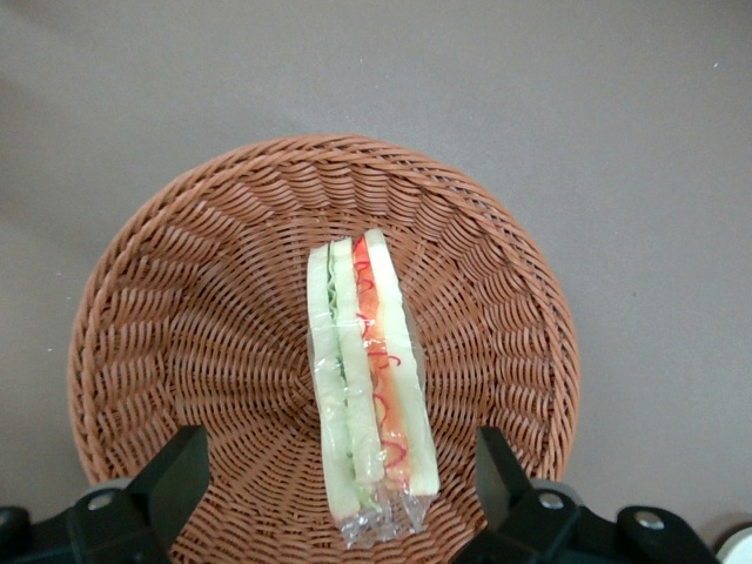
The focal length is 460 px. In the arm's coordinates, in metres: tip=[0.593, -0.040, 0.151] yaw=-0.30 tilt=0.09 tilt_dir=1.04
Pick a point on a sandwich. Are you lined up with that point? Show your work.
Sandwich: pixel (366, 376)
Spot straight below the gripper: (350, 395)
Offset right in the image ≈ 0.007 m
Offset up in the image ≈ 0.006 m
Image right, in the arm's axes = (cos(yaw), sin(yaw)) = (cos(-0.30), sin(-0.30)) = (0.955, -0.296)
Image up, in the arm's axes = (-sin(yaw), cos(yaw)) = (0.296, 0.955)
Move = offset right × image right + offset up × image up = 0.007 × (0.955, -0.296) + 0.006 × (0.296, 0.955) = (0.008, 0.004) m
Goal = tip + move = (0.593, -0.040) + (0.008, 0.004) = (0.601, -0.036) m
Distance to move = √(0.008² + 0.004²) = 0.009 m
Lined up (within 0.02 m)? 0.009 < 0.02, so yes
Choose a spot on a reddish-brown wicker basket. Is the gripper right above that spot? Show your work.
Reddish-brown wicker basket: pixel (178, 307)
Spot straight below the gripper: (350, 395)
Offset right in the image ≈ -0.115 m
Offset up in the image ≈ 0.031 m
Image right, in the arm's axes = (cos(yaw), sin(yaw)) = (cos(-0.30), sin(-0.30)) = (0.955, -0.296)
Image up, in the arm's axes = (-sin(yaw), cos(yaw)) = (0.296, 0.955)
Move = offset right × image right + offset up × image up = -0.115 × (0.955, -0.296) + 0.031 × (0.296, 0.955) = (-0.101, 0.064) m
Goal = tip + move = (0.593, -0.040) + (-0.101, 0.064) = (0.492, 0.024) m
Distance to move = √((-0.101)² + 0.064²) = 0.120 m
Lined up (within 0.02 m)? 0.120 ≥ 0.02, so no
